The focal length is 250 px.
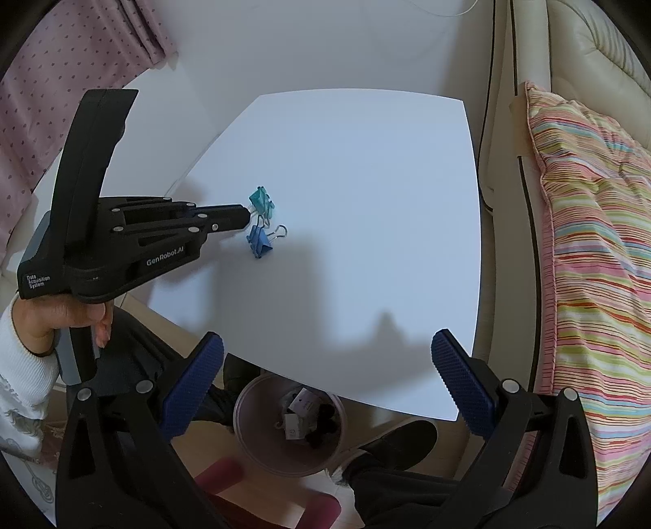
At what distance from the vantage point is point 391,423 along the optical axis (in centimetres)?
50.7

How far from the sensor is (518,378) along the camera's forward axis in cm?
27.3

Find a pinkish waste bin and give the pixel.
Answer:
[248, 423]

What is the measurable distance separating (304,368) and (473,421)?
0.11 meters

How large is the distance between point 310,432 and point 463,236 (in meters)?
0.54

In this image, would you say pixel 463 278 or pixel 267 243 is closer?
pixel 463 278

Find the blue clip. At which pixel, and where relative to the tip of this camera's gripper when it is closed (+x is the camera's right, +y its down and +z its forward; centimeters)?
(258, 242), offset (-5.5, -5.4, 6.8)

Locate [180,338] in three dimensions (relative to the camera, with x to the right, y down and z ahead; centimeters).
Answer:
(-49.8, 25.6, 73.0)

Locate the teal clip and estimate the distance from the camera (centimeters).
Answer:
[263,200], 20.1 centimeters

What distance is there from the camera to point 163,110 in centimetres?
81.1

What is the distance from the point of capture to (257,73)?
797mm

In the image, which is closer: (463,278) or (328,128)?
(463,278)

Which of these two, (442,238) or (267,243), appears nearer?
(442,238)

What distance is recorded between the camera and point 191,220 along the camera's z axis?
15.0 cm

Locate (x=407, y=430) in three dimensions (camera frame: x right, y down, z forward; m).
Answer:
(0.189, 0.385, 0.463)

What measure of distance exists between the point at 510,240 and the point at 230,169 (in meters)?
0.56

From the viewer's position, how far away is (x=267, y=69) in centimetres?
77.3

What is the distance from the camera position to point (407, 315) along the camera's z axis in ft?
0.52

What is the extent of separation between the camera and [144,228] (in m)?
0.12

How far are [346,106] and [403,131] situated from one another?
10.1cm
